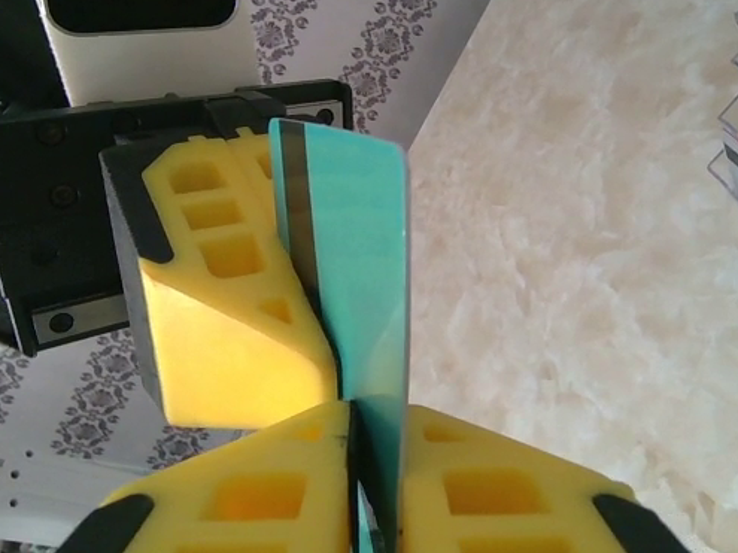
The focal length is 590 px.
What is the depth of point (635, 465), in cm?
33.8
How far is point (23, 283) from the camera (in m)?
0.143
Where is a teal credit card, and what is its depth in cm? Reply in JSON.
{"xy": [340, 182], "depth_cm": 7.8}
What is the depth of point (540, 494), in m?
0.065
